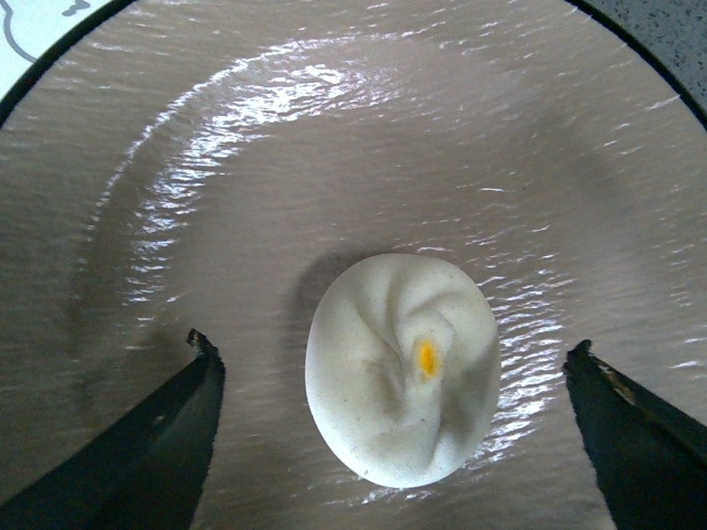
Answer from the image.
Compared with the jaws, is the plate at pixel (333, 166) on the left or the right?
left
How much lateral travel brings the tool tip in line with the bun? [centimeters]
0.2 to the right
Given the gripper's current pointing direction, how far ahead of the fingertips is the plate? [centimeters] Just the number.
4.7
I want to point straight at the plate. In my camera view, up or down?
up
